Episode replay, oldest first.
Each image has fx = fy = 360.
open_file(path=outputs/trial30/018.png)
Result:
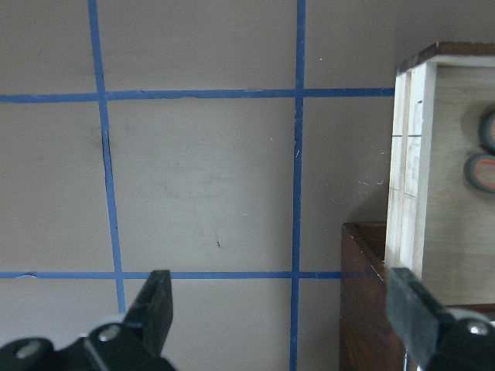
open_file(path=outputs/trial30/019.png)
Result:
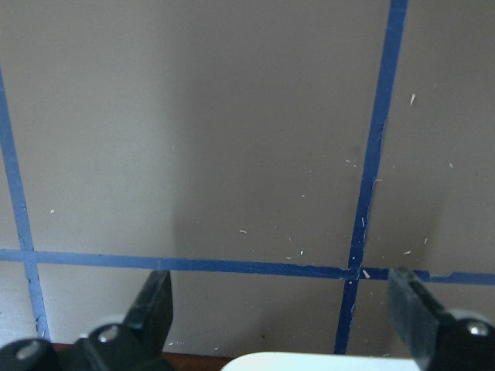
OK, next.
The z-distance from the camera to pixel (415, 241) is 252 millimetres.
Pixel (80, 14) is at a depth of 211 millimetres.
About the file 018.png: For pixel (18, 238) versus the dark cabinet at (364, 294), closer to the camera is the dark cabinet at (364, 294).
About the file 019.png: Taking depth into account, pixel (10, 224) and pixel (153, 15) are 179 millimetres apart.
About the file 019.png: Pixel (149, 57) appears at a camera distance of 218 millimetres.
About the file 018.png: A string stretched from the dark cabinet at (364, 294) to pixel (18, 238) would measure 442 millimetres.
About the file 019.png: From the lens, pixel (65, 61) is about 220 millimetres away.
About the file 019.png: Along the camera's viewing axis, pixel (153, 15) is 210 millimetres out.
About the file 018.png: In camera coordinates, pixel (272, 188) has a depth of 459 millimetres.
